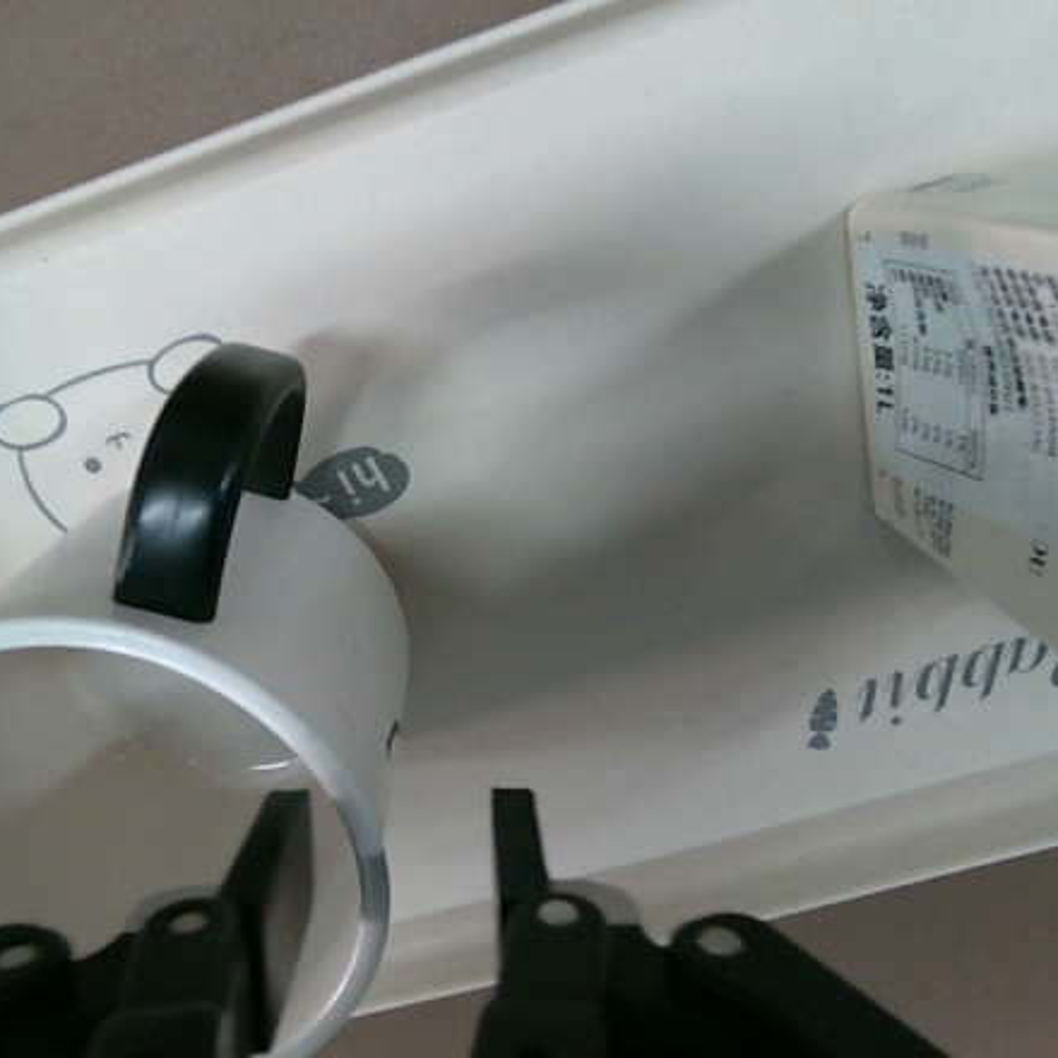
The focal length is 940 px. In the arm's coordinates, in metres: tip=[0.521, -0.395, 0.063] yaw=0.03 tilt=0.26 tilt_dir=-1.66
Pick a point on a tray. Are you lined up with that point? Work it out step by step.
Tray: at (645, 289)
Going straight down, the gripper lands at: (401, 843)
Gap right in the picture ~ 0.050 m
Gap up in the picture ~ 0.087 m
Picture right, in the arm's axes = (cos(yaw), sin(yaw)) = (cos(0.03), sin(0.03)) = (1.000, 0.030)
Picture up, in the arm's axes = (-sin(yaw), cos(yaw)) = (-0.030, 1.000)
Move = gap right * picture right + gap up * picture up = 0.050 * (1.000, 0.030) + 0.087 * (-0.030, 1.000) = (0.047, 0.088) m
Target = tip + move = (0.521, -0.395) + (0.047, 0.088) = (0.568, -0.307) m
Length of the move = sqrt(0.047**2 + 0.088**2) = 0.100 m
Lined up (within 0.02 m)? 0.100 >= 0.02, so no
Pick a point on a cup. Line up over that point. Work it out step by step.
Cup: at (164, 698)
Going straight down, the gripper lands at: (401, 843)
Gap right in the picture ~ -0.064 m
Gap up in the picture ~ -0.010 m (as if seen from straight overhead; perspective puts the point's pixel above the landing spot)
Picture right, in the arm's axes = (cos(yaw), sin(yaw)) = (cos(0.03), sin(0.03)) = (1.000, 0.030)
Picture up, in the arm's axes = (-sin(yaw), cos(yaw)) = (-0.030, 1.000)
Move = gap right * picture right + gap up * picture up = -0.064 * (1.000, 0.030) + (-0.010) * (-0.030, 1.000) = (-0.064, -0.012) m
Target = tip + move = (0.521, -0.395) + (-0.064, -0.012) = (0.457, -0.407) m
Length of the move = sqrt((-0.064)**2 + (-0.012)**2) = 0.065 m
Lined up before moving (within 0.02 m)? 0.065 >= 0.02, so no
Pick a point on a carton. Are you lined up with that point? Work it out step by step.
Carton: at (1054, 458)
Going straight down, the gripper lands at: (401, 843)
Gap right in the picture ~ 0.107 m
Gap up in the picture ~ 0.067 m
Picture right, in the arm's axes = (cos(yaw), sin(yaw)) = (cos(0.03), sin(0.03)) = (1.000, 0.030)
Picture up, in the arm's axes = (-sin(yaw), cos(yaw)) = (-0.030, 1.000)
Move = gap right * picture right + gap up * picture up = 0.107 * (1.000, 0.030) + 0.067 * (-0.030, 1.000) = (0.105, 0.070) m
Target = tip + move = (0.521, -0.395) + (0.105, 0.070) = (0.626, -0.325) m
Length of the move = sqrt(0.105**2 + 0.070**2) = 0.126 m
Lined up (within 0.02 m)? 0.126 >= 0.02, so no
